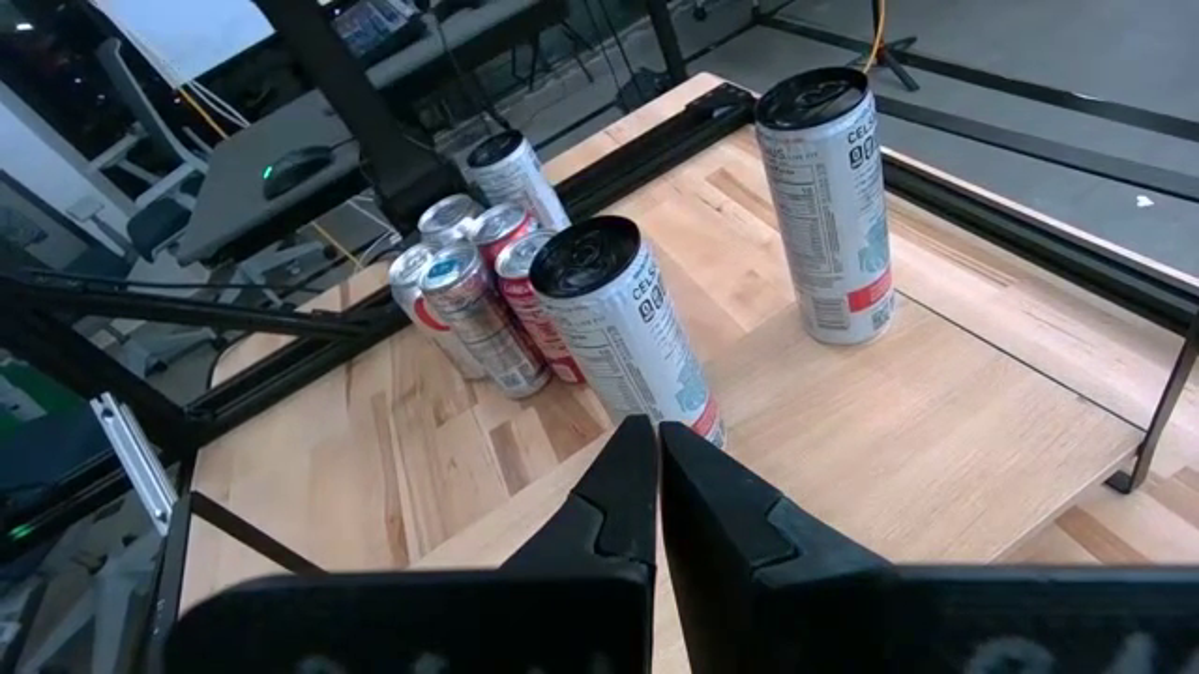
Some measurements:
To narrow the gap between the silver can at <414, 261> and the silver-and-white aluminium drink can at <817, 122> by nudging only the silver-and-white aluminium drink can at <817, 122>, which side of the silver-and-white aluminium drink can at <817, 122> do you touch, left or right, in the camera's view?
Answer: right
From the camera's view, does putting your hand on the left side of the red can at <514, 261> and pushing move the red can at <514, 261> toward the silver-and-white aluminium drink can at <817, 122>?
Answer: yes
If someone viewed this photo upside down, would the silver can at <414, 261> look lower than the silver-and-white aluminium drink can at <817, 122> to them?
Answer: no
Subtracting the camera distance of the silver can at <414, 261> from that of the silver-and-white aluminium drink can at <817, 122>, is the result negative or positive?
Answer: negative
